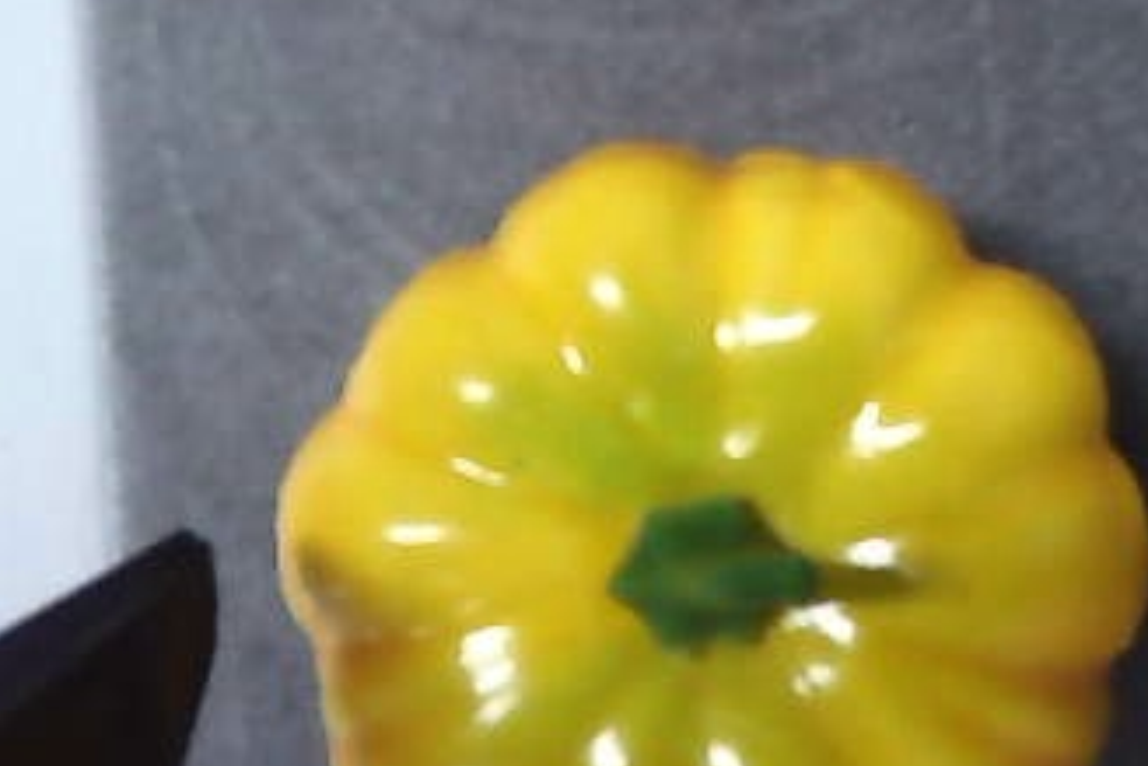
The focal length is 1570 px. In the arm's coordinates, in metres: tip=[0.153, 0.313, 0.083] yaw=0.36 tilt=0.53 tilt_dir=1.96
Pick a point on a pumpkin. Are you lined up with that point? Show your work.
Pumpkin: at (719, 575)
Where the gripper would land: (757, 575)
Error right in the image ≈ -0.004 m
Error up in the image ≈ -0.001 m
Image right, in the arm's axes = (cos(yaw), sin(yaw)) = (cos(0.36), sin(0.36)) = (0.936, 0.352)
Image up, in the arm's axes = (-sin(yaw), cos(yaw)) = (-0.352, 0.936)
Move = error right · image right + error up · image up = -0.004 · (0.936, 0.352) + (-0.001) · (-0.352, 0.936) = (-0.003, -0.002) m
New position = tip + move = (0.153, 0.313) + (-0.003, -0.002) = (0.150, 0.311) m
Length of the move = √((-0.003)² + (-0.002)²) = 0.004 m
Lined up (within 0.02 m)? 0.004 < 0.02, so yes
